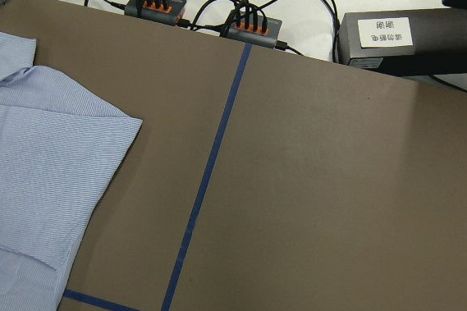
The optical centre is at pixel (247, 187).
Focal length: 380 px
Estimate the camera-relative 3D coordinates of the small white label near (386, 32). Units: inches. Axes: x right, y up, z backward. (8.5, 9.5, -23.2)
